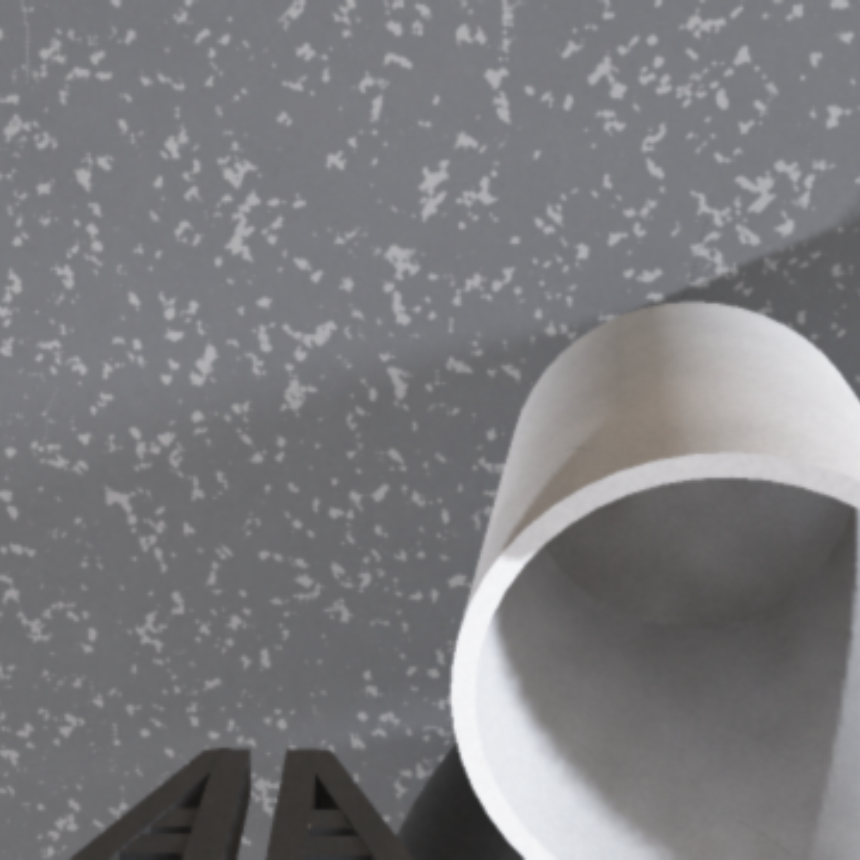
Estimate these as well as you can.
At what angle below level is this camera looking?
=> 71°
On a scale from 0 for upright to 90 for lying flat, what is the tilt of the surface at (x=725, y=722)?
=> 0°
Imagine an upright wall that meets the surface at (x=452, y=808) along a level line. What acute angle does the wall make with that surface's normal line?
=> 84°
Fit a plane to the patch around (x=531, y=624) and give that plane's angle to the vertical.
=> 0°
